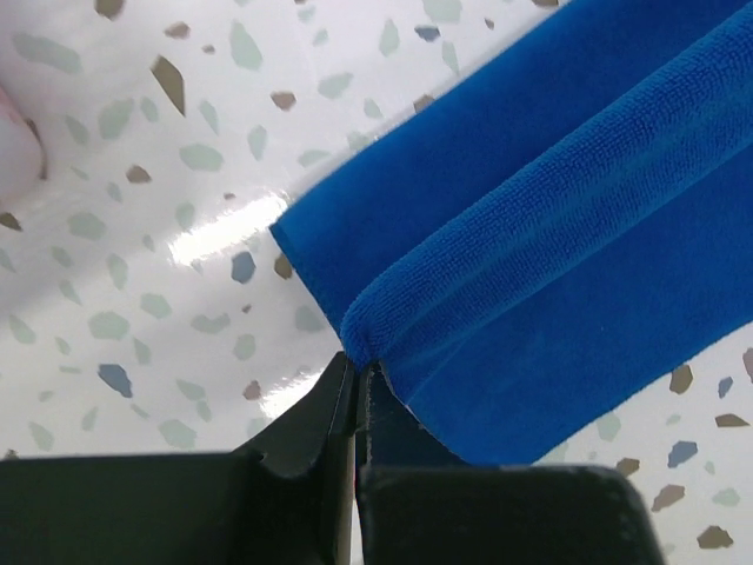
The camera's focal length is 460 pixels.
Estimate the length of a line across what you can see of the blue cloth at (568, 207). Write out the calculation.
True size: about 17.6 cm
Edges: (480, 70), (672, 368)
Apparent size = sqrt((672 - 480)^2 + (368 - 70)^2) = 354 px
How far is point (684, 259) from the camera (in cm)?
22.2
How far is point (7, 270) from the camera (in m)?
0.22
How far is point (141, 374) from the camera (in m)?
0.23
